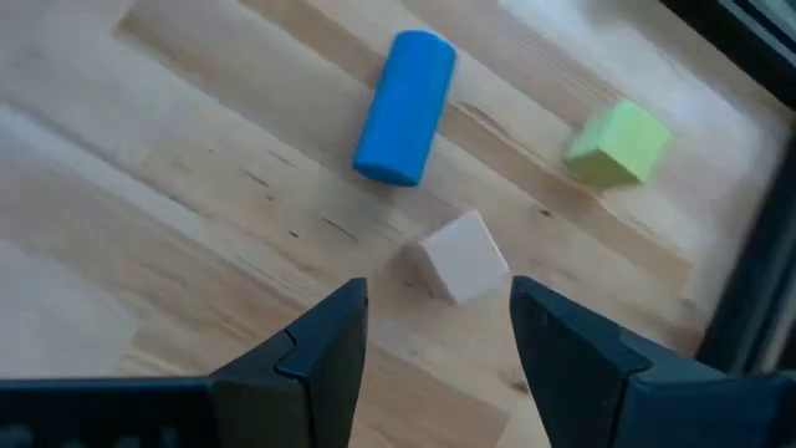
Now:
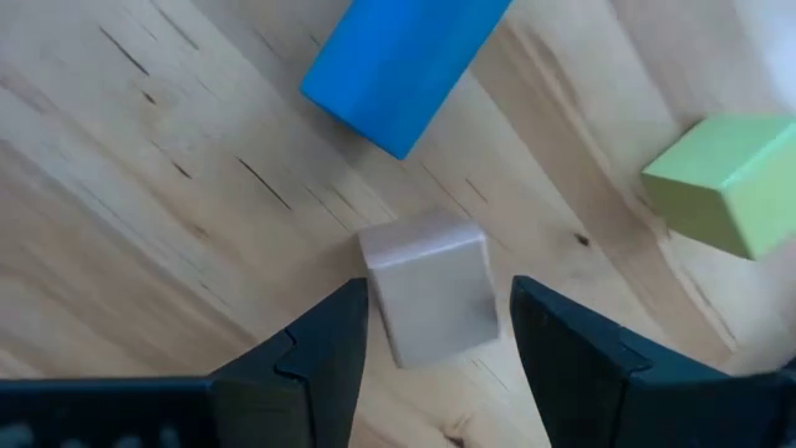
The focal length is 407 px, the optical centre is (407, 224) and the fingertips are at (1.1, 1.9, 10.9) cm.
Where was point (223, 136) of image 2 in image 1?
[313, 208]
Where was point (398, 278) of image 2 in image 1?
[438, 245]
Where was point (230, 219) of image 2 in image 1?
[326, 257]
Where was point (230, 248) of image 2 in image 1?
[329, 276]
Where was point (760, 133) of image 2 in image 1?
[611, 113]
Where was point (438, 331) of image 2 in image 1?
[471, 269]
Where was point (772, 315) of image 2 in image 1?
[701, 226]
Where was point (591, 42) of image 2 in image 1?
[501, 99]
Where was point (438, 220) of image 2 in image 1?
[451, 216]
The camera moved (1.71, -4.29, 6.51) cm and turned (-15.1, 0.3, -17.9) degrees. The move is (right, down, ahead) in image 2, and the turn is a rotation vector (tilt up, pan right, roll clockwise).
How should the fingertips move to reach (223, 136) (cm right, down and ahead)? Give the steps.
Match in image 1: (313, 208)
Lens distortion: small
Without the rotation = (313, 208) rotated by (15.1, -0.3, 17.9) degrees = (333, 68)
Disparity in x = 333 - 223 = 110 px
Pixels from centre = 333 - 407 = -74 px
Depth = (focal length * move right - pixels from centre * move ahead) / disparity = (407 * 1.71 - (-74) * 6.51) / 110 = (695.97 - (-481.74)) / 110 = 1177.71 / 110 = 10.7 cm
Right of the camera = (x - centre x) * depth / focal length = (223 - 407) * 10.7 / 407 = -4.8 cm
Down from the camera = (y - centre y) * depth / focal length = (136 - 224) * 10.7 / 407 = -2.3 cm
From the fingertips = (right, down, depth) - fingertips = (-4.8, -2.3, 10.7) - (1.1, 1.9, 10.9) = (-5.9, -4.2, -0.2) cm
If I closed now, would that point be between the fingertips? no
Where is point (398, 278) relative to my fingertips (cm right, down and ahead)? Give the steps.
Match in image 1: (438, 245)
Lens distortion: small
Without the rotation = (438, 245) rotated by (15.1, -0.3, 17.9) degrees = (445, 147)
Disparity in y = 147 - 278 = -131 px
Pixels from centre = 147 - 224 = -77 px
Depth = (focal length * move down - pixels from centre * move ahead) / disparity = (407 * (-4.29) - (-77) * 6.51) / (-131) = (-1746.03 - (-501.27)) / (-131) = -1244.76 / (-131) = 9.5 cm
Right of the camera = (x - centre x) * depth / focal length = (398 - 407) * 9.5 / 407 = -0.2 cm
Down from the camera = (y - centre y) * depth / focal length = (278 - 224) * 9.5 / 407 = 1.3 cm
From the fingertips = (right, down, depth) - fingertips = (-0.2, 1.3, 9.5) - (1.1, 1.9, 10.9) = (-1.3, -0.6, -1.4) cm
If I closed now, would that point be between the fingertips? maybe
